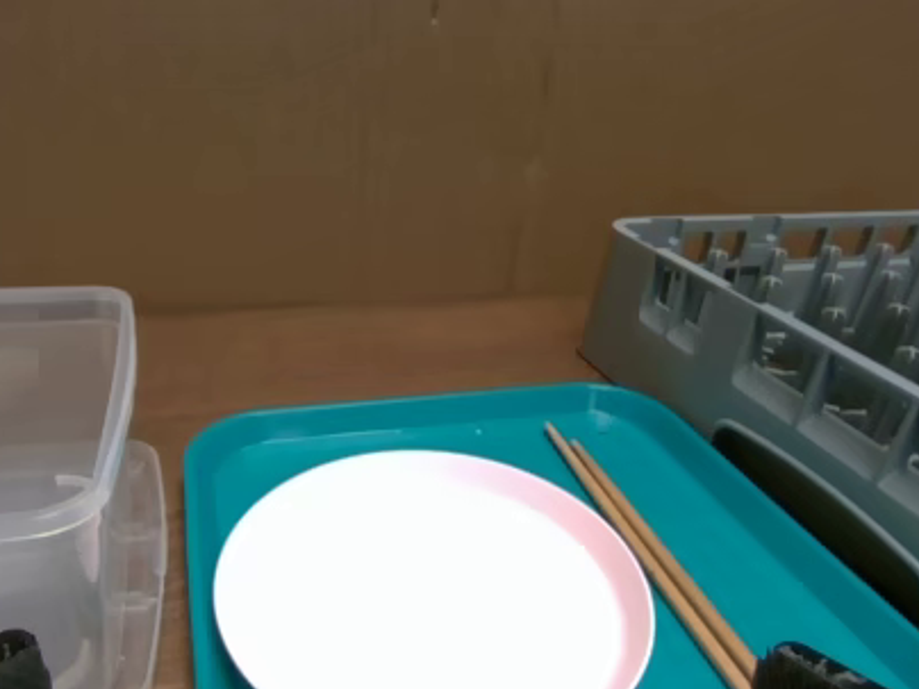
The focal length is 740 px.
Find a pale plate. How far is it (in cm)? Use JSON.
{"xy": [435, 615], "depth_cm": 32.3}
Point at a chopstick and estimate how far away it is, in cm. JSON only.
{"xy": [713, 635], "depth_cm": 32.3}
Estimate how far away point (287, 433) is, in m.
0.440
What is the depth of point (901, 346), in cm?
51.7
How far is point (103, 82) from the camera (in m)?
0.502
